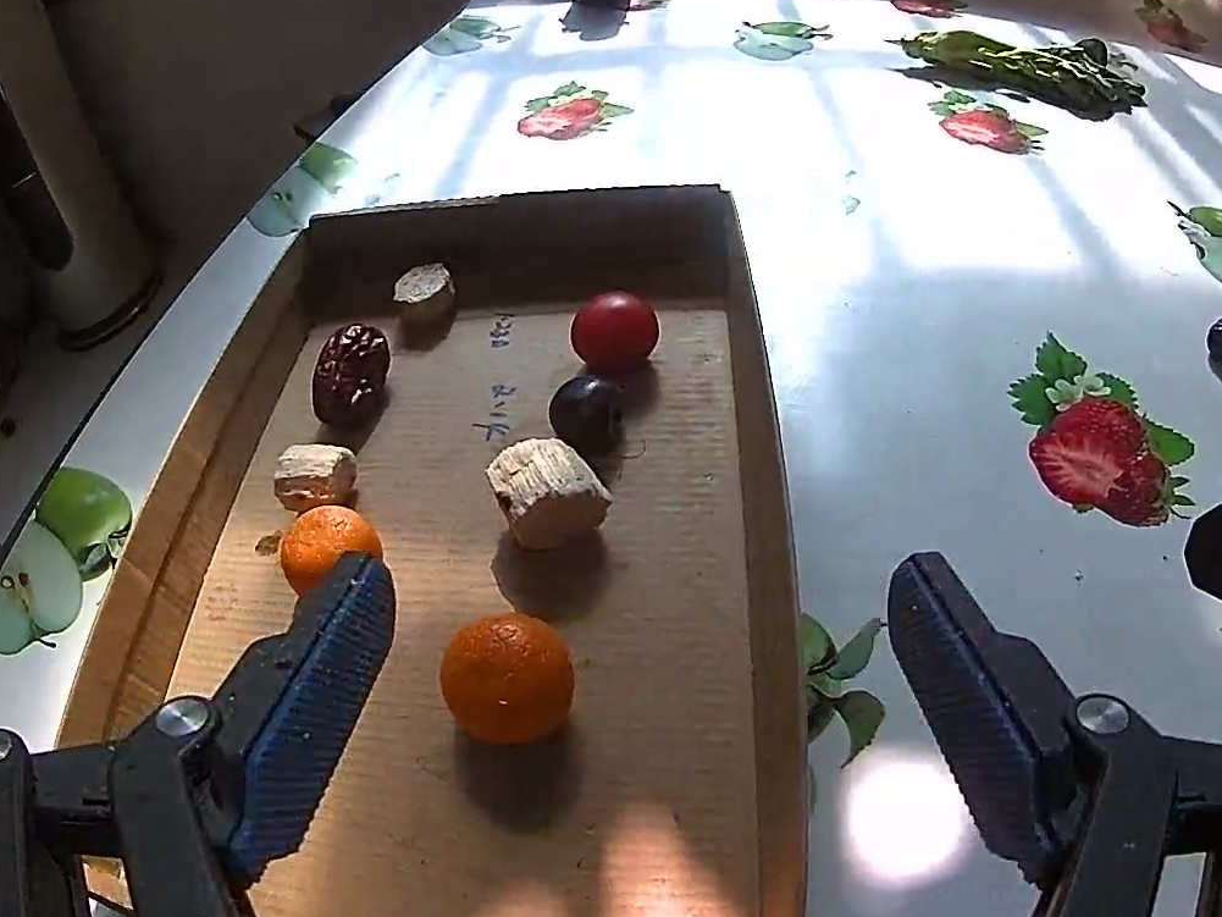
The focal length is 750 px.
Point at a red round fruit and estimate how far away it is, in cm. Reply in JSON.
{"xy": [615, 330], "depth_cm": 26.9}
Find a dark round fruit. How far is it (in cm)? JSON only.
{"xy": [587, 412], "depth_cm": 24.7}
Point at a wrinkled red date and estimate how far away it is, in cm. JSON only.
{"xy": [350, 374], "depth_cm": 26.7}
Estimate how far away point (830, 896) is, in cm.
14.7
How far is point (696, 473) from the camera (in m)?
0.248
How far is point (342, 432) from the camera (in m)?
0.272
